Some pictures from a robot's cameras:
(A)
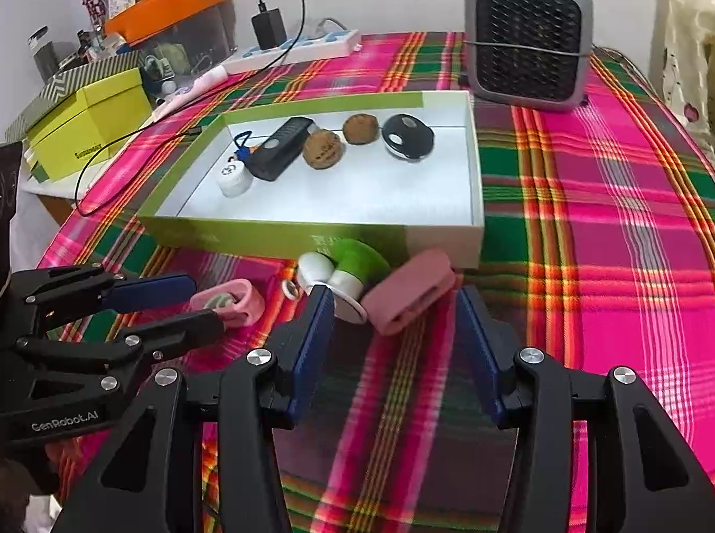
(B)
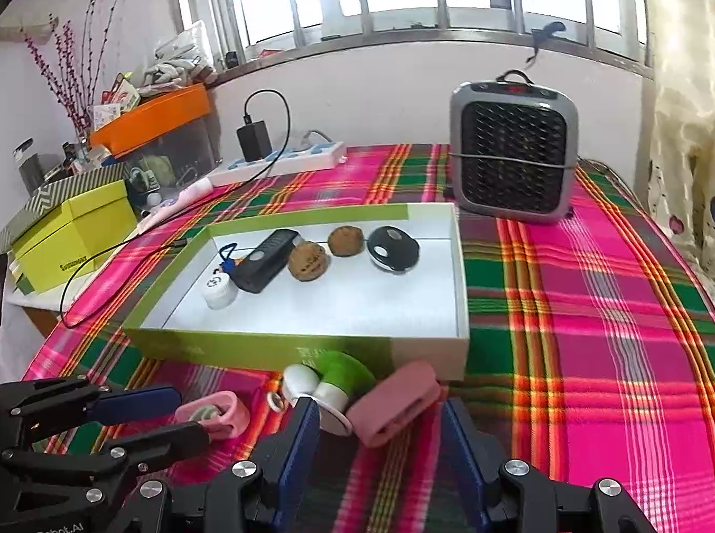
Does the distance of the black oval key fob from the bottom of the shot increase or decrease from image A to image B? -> decrease
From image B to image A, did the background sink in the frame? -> no
